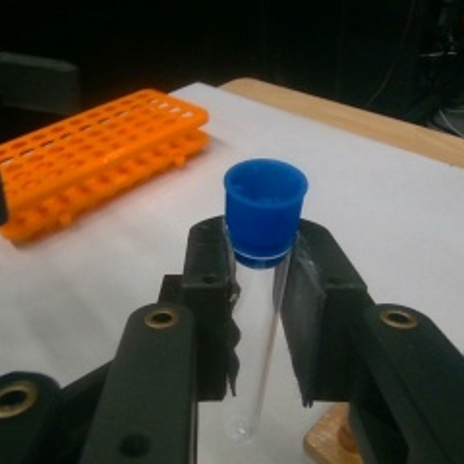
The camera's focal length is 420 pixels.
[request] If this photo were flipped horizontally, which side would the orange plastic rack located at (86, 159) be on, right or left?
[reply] right
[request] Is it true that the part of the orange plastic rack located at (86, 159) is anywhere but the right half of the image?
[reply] yes
